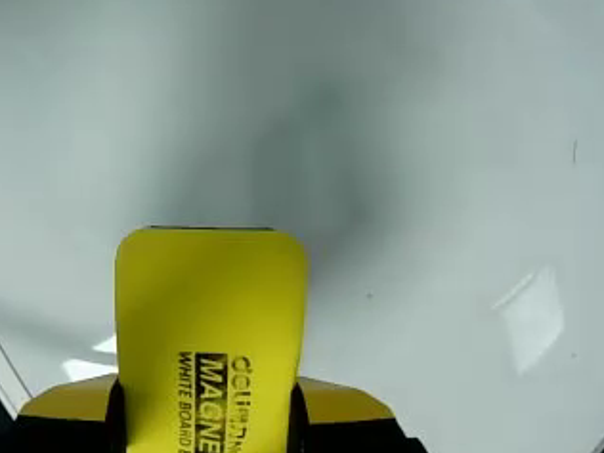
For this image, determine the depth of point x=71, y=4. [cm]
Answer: Roughly 14.2cm.
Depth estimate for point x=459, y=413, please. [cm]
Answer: Roughly 19.8cm.
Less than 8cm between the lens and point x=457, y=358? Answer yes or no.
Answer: No.
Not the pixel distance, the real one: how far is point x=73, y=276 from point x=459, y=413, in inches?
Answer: Roughly 8.3in.
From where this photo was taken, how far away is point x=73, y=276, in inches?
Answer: Roughly 5.8in.
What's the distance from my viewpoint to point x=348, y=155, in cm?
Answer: Roughly 17.5cm.
